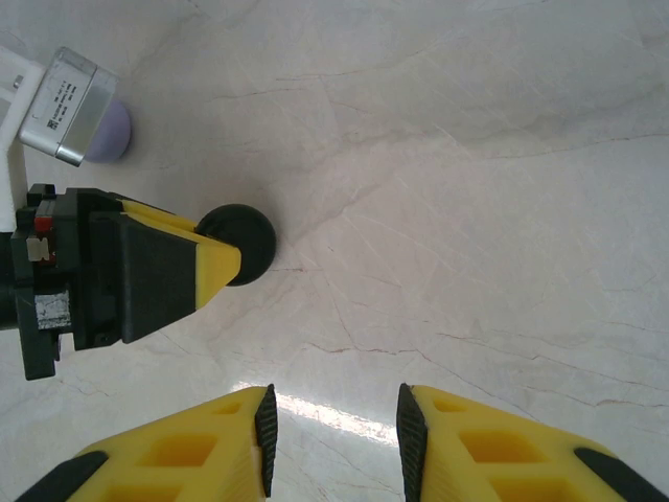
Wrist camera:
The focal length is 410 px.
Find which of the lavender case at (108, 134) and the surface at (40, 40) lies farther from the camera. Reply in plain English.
Measured from the camera, the farther of the lavender case at (108, 134) and the surface at (40, 40) is the surface at (40, 40).
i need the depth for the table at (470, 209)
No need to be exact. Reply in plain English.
The table at (470, 209) lies at roughly 22 cm from the camera.
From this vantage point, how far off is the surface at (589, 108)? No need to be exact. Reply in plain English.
Seen from the camera, the surface at (589, 108) lies at a depth of 20 cm.
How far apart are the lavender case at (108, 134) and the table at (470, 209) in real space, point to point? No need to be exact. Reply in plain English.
Between the lavender case at (108, 134) and the table at (470, 209), the distance is 24 cm.
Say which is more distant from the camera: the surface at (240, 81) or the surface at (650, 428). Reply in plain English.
Between the surface at (240, 81) and the surface at (650, 428), the more distant from the lens is the surface at (240, 81).
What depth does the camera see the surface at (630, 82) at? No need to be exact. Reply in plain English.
The camera's distance to the surface at (630, 82) comes out to 19 cm.
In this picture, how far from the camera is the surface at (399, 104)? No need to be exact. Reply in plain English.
The camera is separated from the surface at (399, 104) by 23 cm.
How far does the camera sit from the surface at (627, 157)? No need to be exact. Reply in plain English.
The z-distance from the camera to the surface at (627, 157) is 19 cm.
